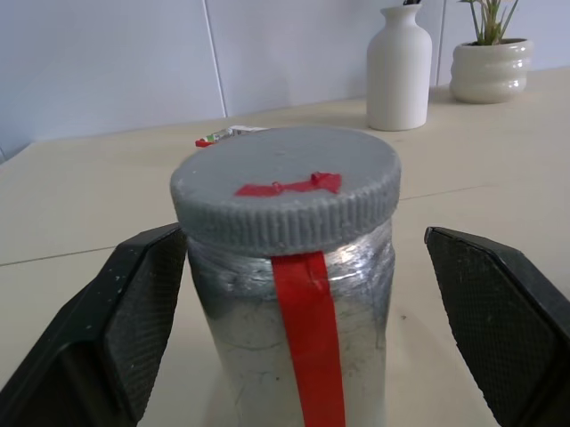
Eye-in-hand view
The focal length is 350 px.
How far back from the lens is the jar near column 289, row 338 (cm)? 7.0 centimeters
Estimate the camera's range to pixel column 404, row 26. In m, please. 0.404 meters
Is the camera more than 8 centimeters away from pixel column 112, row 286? no
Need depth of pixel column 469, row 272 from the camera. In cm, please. 7.8 centimeters
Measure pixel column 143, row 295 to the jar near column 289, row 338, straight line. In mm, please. 30 millimeters
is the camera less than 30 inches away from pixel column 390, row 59 yes
